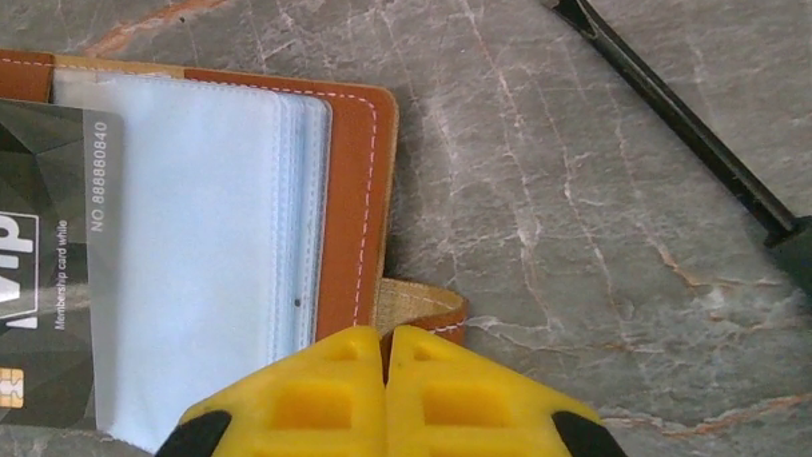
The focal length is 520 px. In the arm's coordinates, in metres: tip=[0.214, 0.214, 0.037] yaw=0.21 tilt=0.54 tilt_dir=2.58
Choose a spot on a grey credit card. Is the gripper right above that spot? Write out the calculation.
Grey credit card: pixel (31, 243)
Going straight down, the gripper lands at: (428, 315)
Gap right in the picture ≈ -0.096 m
Gap up in the picture ≈ 0.010 m
Picture right, in the arm's axes = (cos(yaw), sin(yaw)) = (cos(0.21), sin(0.21)) = (0.978, 0.208)
Picture up, in the arm's axes = (-sin(yaw), cos(yaw)) = (-0.208, 0.978)
Move = gap right × picture right + gap up × picture up = -0.096 × (0.978, 0.208) + 0.010 × (-0.208, 0.978) = (-0.096, -0.010) m
Goal = tip + move = (0.214, 0.214) + (-0.096, -0.010) = (0.118, 0.204) m
Length of the move = √((-0.096)² + (-0.010)²) = 0.097 m
Lined up (within 0.02 m)? 0.097 ≥ 0.02, so no
